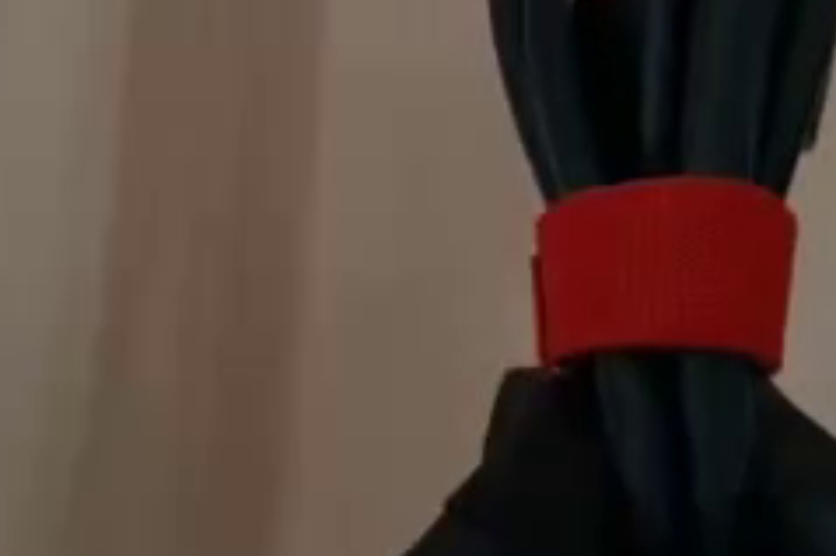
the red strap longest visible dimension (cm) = 2
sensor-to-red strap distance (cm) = 9
